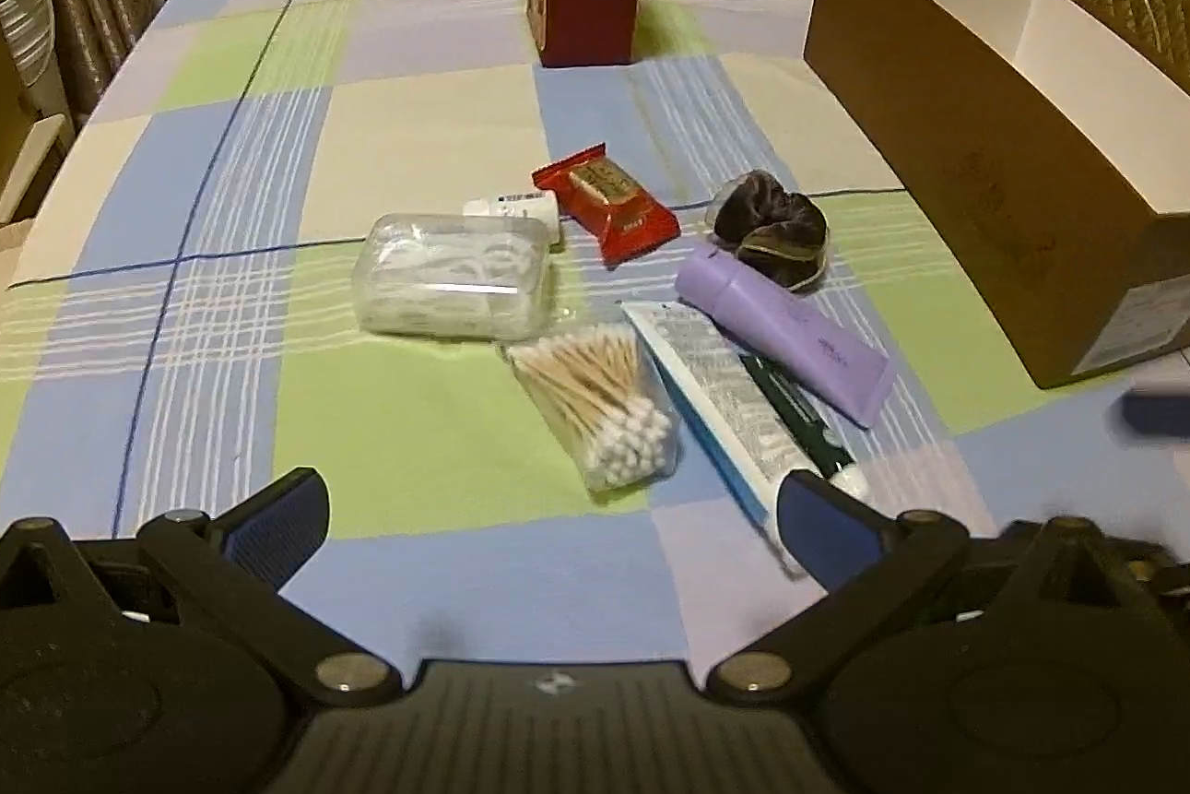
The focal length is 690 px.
left or right: which way does the open brown box at (x=1030, y=164) go to reach the white tube at (x=717, y=404)? left
As the image shows it, is the small white bottle left or right of the dark scrunchie? left
Does the width of the red snack packet exceed 15 mm? Yes.
Across the image, toward the small white bottle, which way does the purple tube at (x=785, y=333) need to go? Left or right? left
which way does the red snack packet need to move to get to the dark green tube at (x=800, y=411)? left or right? right
